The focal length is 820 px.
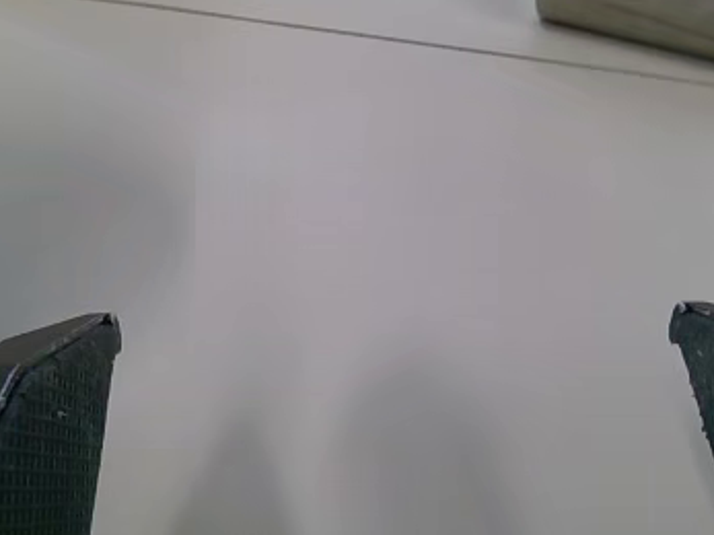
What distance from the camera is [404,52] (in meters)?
0.235

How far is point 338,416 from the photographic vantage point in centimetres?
13.2

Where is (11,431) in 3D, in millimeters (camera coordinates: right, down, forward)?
(-29, 14, 66)

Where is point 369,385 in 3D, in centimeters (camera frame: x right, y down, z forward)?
(0.2, 2.0, 13.8)

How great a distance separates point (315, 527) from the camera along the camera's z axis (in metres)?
0.117

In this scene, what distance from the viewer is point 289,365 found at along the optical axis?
13.9 centimetres

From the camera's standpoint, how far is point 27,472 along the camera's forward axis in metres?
0.068

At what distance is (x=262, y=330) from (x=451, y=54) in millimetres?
125

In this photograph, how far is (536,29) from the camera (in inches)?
10.05

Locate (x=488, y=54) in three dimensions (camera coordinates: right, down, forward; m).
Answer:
(0.038, -0.061, 0.239)

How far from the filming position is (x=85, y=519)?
81 mm

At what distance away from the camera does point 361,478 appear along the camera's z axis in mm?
124

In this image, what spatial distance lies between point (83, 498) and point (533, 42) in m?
0.207

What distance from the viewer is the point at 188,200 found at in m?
0.170

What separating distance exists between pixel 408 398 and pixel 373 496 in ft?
0.067
